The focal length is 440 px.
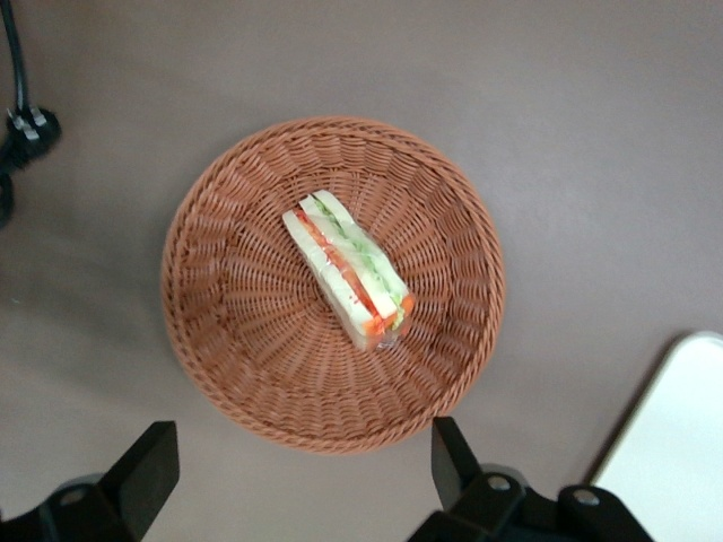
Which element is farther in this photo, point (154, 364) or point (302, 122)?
point (154, 364)

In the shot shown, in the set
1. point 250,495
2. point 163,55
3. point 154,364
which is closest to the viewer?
point 163,55

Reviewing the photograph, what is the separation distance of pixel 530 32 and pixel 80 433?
0.58 meters

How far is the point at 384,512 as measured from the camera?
47.7 cm

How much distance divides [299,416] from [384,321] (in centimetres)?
16.5

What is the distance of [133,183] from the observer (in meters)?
0.40

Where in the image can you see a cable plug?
(24, 125)

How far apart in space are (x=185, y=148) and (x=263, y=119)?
0.251ft

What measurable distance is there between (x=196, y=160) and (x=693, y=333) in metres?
0.52

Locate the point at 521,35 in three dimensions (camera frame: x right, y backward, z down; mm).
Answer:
(141, -391, -217)

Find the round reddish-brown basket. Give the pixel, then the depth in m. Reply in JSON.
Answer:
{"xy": [225, 373], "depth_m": 0.401}

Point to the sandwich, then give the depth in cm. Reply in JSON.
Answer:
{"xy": [347, 268], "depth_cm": 32.4}

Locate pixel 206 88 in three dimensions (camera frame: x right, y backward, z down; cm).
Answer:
(-14.2, -39.1, -16.9)

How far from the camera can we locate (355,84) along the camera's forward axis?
39.4 cm

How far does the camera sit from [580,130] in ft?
1.34

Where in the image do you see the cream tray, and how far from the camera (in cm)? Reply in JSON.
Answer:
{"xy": [678, 452], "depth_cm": 47.0}

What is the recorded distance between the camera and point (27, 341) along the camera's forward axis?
42.7 cm

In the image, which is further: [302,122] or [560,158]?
[560,158]

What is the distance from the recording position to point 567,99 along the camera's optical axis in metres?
0.40

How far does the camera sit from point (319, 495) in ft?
1.54

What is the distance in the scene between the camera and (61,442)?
17.65 inches
